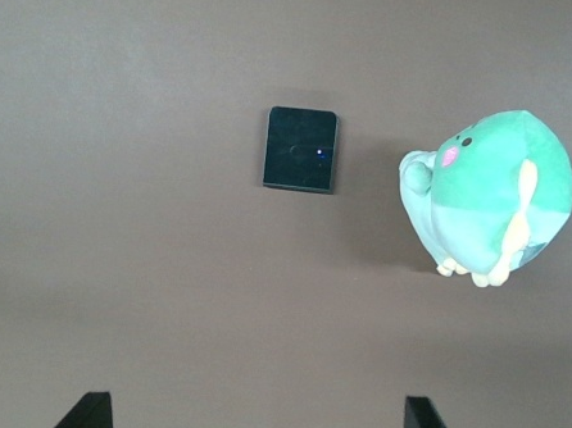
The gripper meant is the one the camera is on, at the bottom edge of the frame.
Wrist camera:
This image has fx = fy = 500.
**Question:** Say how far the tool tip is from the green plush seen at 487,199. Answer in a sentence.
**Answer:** Right now, the green plush seen at 487,199 is 0.256 m from the gripper tips.

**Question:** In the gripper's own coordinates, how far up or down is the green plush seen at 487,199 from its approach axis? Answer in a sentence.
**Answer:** The up/down move of the end effector in its own frame that lines it up with the green plush seen at 487,199 is 0.057 m up.

